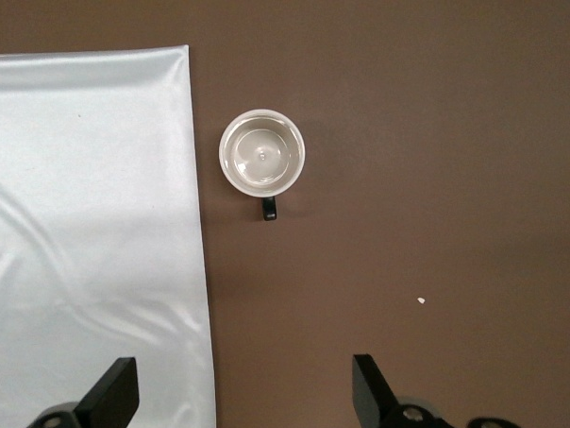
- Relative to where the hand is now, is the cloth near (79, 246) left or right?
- To grasp the cloth near (79, 246), the jaws have to slide left.
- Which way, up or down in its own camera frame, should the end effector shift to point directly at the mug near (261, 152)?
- To point right at the mug near (261, 152), the image-frame shift for the gripper is up.
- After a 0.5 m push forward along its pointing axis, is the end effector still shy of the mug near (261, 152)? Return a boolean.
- false
